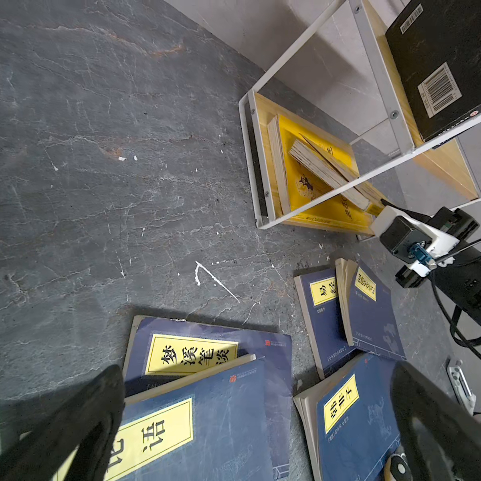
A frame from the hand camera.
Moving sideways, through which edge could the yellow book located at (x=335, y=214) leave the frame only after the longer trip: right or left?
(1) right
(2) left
(2) left
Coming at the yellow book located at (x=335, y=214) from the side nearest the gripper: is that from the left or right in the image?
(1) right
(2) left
(2) left
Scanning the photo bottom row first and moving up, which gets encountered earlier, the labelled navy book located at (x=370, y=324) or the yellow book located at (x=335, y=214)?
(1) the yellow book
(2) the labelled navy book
(2) the labelled navy book
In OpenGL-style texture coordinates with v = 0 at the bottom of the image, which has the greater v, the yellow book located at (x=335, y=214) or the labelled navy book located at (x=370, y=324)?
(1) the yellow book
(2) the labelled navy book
(1) the yellow book
